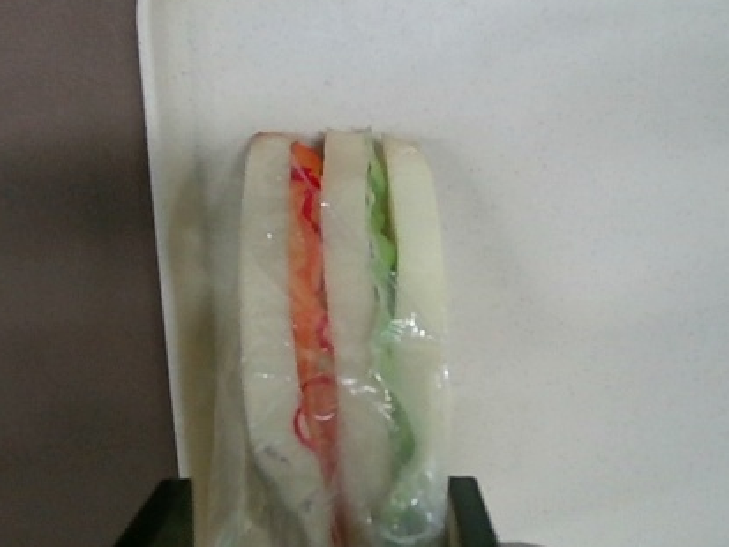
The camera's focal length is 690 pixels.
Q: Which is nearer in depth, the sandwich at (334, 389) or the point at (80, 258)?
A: the sandwich at (334, 389)
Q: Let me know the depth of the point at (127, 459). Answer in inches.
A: 8.7 inches, roughly.
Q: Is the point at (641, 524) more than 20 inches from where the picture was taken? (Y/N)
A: N
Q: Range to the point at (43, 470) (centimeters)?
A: It's about 22.0 centimeters away.
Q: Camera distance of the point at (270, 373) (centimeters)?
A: Roughly 14.7 centimeters.
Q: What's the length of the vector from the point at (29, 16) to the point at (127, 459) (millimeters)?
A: About 133 millimeters.
